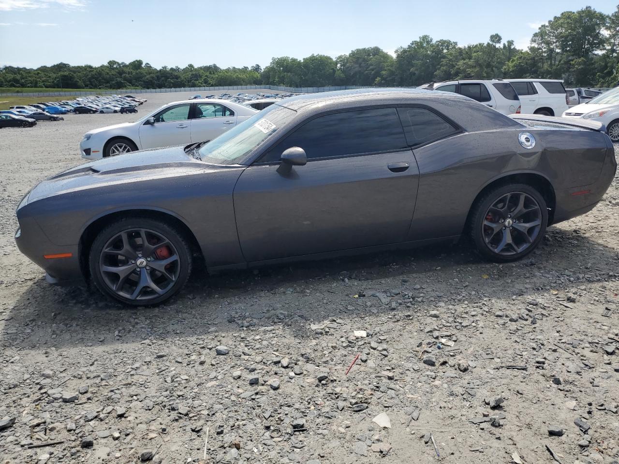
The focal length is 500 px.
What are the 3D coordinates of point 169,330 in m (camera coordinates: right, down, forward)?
(-1.03, 0.73, 3.66)

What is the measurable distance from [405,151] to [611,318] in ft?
6.61

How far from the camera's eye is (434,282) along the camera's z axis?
14.0 feet

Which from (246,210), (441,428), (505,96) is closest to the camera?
(441,428)

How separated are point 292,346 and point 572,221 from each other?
13.7 ft

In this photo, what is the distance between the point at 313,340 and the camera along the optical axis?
3.46m

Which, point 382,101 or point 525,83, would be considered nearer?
point 382,101

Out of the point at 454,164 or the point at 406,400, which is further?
the point at 454,164

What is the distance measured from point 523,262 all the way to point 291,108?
258 cm

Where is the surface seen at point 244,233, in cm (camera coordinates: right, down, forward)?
(-52, 1, 402)

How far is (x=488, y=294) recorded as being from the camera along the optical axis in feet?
13.3

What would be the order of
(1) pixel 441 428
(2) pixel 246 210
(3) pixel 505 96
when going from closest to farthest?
(1) pixel 441 428
(2) pixel 246 210
(3) pixel 505 96

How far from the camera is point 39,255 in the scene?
386cm

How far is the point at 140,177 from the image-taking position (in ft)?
13.2

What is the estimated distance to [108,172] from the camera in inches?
165

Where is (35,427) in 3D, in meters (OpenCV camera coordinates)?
(-1.47, 1.05, 2.67)

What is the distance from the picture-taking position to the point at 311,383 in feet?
9.77

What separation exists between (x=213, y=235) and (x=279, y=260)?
607mm

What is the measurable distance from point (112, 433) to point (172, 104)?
9635 mm

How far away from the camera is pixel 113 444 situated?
253cm

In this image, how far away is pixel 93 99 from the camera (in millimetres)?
77000

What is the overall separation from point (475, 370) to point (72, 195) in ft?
10.4

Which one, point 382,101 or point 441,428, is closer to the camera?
point 441,428
